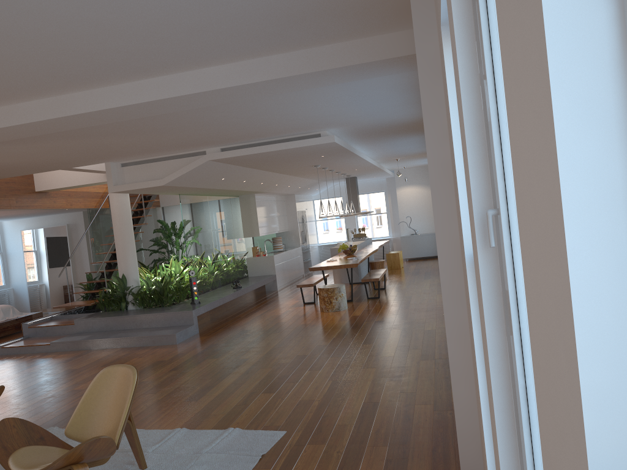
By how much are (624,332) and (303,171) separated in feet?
35.4

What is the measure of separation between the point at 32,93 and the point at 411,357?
427 centimetres

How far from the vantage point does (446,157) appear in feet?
9.78

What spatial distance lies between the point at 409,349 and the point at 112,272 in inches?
264

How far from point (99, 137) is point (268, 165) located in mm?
3562

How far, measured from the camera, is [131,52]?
11.8 ft

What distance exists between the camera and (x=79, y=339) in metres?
8.11

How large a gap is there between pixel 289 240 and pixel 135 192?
698 centimetres

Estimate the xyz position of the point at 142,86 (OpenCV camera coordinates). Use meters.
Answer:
(-1.34, -1.17, 4.28)

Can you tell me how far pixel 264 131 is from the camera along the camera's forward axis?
6801 mm

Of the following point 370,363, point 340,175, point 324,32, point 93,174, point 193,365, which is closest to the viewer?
point 324,32

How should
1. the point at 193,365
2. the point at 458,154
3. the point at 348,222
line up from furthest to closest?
1. the point at 348,222
2. the point at 193,365
3. the point at 458,154

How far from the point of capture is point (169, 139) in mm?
6590

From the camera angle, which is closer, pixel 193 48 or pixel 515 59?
pixel 515 59

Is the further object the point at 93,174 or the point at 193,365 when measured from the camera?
the point at 93,174

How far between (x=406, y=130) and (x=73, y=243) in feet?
29.3

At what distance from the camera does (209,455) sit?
3723mm

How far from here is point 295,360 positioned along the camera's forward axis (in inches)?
240

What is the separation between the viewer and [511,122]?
0.58 meters

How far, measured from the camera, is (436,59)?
9.72 feet

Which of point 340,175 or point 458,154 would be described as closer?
point 458,154

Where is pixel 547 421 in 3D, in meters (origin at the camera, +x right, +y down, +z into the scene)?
(0.24, 0.19, 0.56)

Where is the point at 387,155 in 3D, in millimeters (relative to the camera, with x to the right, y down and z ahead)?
(1560, -1690, 11483)
